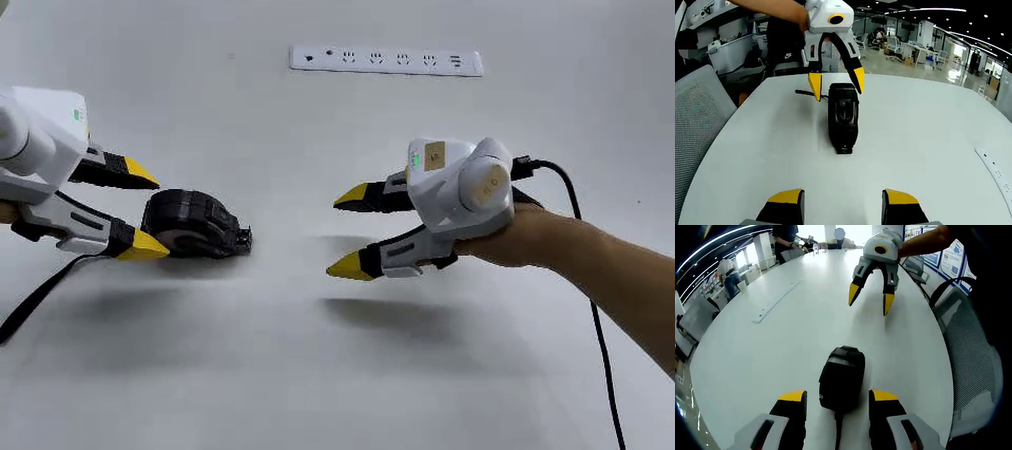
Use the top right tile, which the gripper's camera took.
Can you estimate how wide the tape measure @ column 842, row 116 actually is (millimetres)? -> 46 mm
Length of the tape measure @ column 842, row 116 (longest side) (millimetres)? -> 108 mm
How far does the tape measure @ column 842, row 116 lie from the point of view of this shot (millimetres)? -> 215 mm
